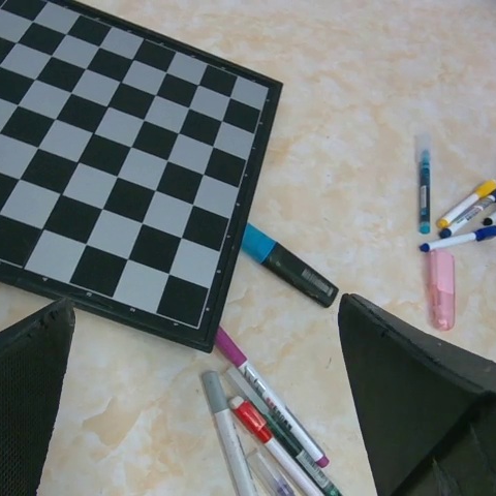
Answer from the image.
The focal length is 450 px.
distance left right from fingers to the white pen seen at (x=236, y=455)? Roughly is fine.
Answer:
Close to 20 mm to the right.
Which side of the fingers is the pink highlighter seen at (x=440, y=258) on, and how far over? Roughly is fine.
Answer:
Roughly 236 mm to the right for the pink highlighter seen at (x=440, y=258).
Robot, how far forward along the gripper's axis is the pink highlighter seen at (x=440, y=258) from your fingertips? Roughly is fine.
Answer:
The pink highlighter seen at (x=440, y=258) is 203 mm ahead.
How far off is the blue cap seen at (x=257, y=245) from the hand's fingertips? Roughly is fine.
Answer:
I estimate 261 mm.
Give the along-axis distance from the fingertip plane to the grey cap seen at (x=212, y=384). Roughly is fine.
Answer:
Close to 62 mm.
Which way, and how far, should the hand shift sideways to be centered on the grey cap seen at (x=212, y=384)? Roughly is fine.
Answer:
Something like 3 mm to the right.
